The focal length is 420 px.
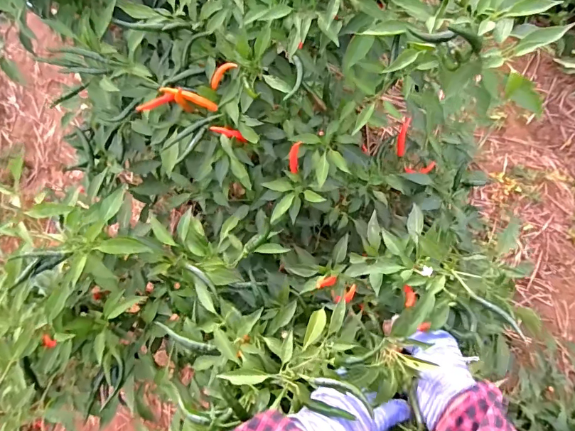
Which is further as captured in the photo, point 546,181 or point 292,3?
point 546,181

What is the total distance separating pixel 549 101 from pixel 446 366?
1205mm

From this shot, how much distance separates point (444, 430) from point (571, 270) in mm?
1051

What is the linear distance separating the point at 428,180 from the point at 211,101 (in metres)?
0.352

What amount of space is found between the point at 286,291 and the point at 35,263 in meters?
0.299

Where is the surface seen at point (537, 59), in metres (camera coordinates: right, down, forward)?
(0.813, -0.511, 1.299)

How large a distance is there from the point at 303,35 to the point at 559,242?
109.5 centimetres

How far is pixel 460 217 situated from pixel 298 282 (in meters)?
0.275

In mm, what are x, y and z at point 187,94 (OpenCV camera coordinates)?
(-119, -145, 487)

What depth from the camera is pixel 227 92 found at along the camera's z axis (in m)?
0.503

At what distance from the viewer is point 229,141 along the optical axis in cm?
51.1

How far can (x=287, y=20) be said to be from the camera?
46.6 centimetres

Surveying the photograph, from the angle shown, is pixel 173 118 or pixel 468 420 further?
pixel 173 118

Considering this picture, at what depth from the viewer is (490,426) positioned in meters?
0.371

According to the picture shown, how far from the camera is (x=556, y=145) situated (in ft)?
4.236

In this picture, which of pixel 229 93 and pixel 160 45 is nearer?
pixel 229 93

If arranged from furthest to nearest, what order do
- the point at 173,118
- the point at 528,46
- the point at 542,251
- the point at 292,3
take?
the point at 542,251 > the point at 173,118 > the point at 292,3 > the point at 528,46

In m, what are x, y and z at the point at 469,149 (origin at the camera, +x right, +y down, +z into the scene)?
(0.294, -0.109, 0.659)

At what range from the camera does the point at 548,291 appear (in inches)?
45.02

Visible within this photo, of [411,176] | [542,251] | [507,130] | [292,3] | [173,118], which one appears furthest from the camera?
[507,130]

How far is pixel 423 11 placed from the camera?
409 millimetres

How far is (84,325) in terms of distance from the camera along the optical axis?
526 mm

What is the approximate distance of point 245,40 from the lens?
0.467 metres
